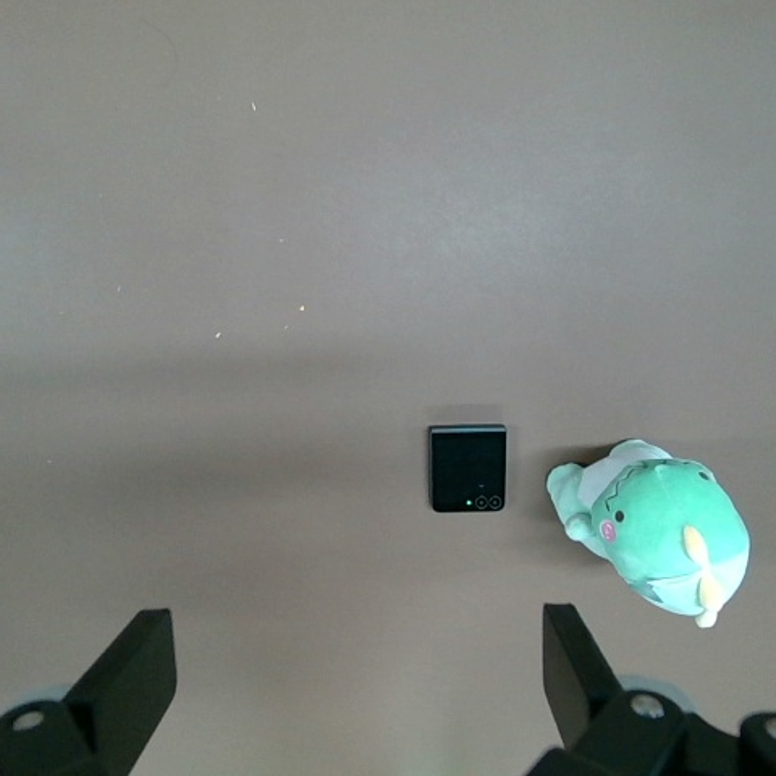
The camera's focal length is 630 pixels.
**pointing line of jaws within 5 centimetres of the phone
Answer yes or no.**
no

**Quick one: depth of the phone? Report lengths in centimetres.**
58.6

